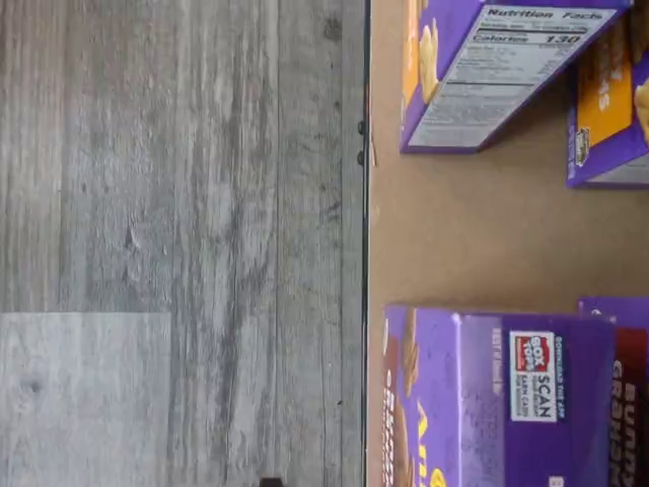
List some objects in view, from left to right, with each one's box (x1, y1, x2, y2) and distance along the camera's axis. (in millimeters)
- purple snack box: [382, 306, 615, 487]; 174 mm
- purple snack box: [400, 0, 632, 152]; 238 mm
- purple snack box: [567, 16, 649, 188]; 325 mm

